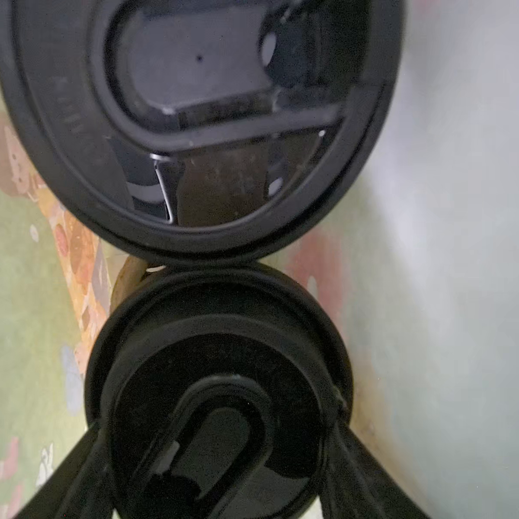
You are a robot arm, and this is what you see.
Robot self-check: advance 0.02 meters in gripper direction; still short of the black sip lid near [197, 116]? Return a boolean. False
